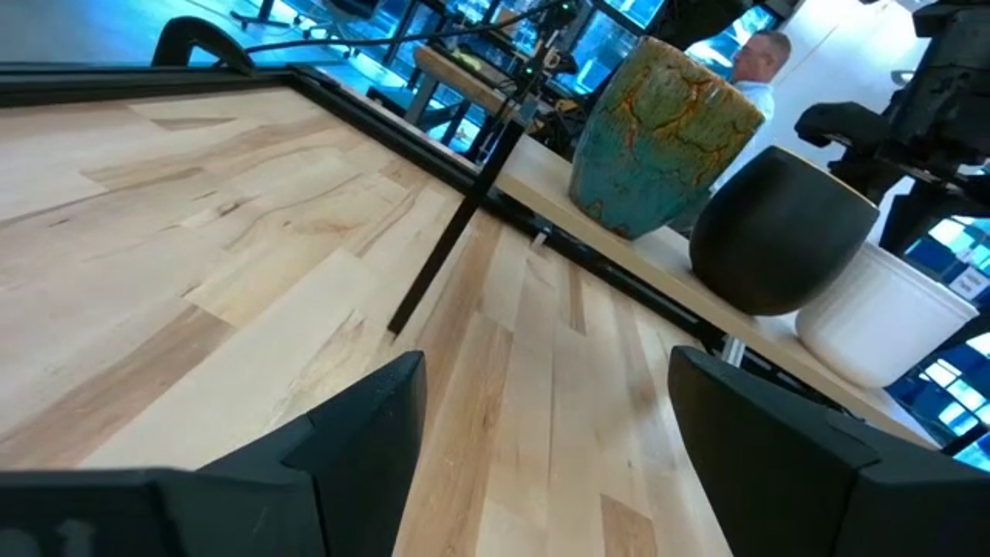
<question>The plain white cylinder — how far ahead of the fingertips along the approach axis in centimetres? Roughly is fine. Just the number.</question>
<answer>25</answer>
<question>distance left right from fingers to the plain white cylinder in centimetres? Roughly is fine. Just the number. Count left as positive.</question>
<answer>-28</answer>
